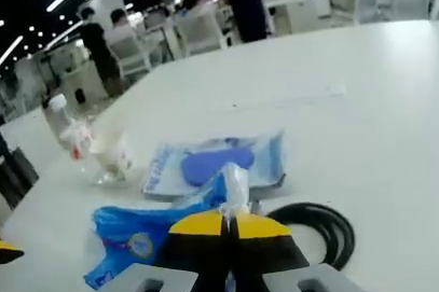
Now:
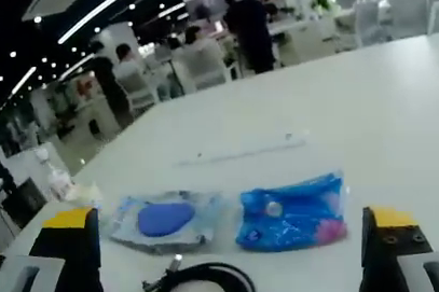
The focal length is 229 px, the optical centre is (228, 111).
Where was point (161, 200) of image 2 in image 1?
[205, 148]
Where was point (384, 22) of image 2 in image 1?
[382, 5]
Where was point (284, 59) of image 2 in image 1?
[278, 32]
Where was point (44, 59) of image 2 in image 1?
[31, 28]
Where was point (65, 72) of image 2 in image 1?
[51, 42]
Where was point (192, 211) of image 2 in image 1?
[252, 155]
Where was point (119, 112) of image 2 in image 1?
[107, 80]
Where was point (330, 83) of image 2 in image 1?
[350, 49]
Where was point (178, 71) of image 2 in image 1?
[169, 39]
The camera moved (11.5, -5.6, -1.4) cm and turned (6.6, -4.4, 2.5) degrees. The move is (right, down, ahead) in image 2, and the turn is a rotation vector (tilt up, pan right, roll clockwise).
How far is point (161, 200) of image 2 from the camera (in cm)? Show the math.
Match in image 1: (205, 148)
Lens distortion: too large to triangulate
Estimated depth ≈ 37.4 cm
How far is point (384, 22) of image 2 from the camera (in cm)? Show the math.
Match in image 1: (382, 5)
Lens distortion: too large to triangulate
Estimated depth ≈ 197.5 cm
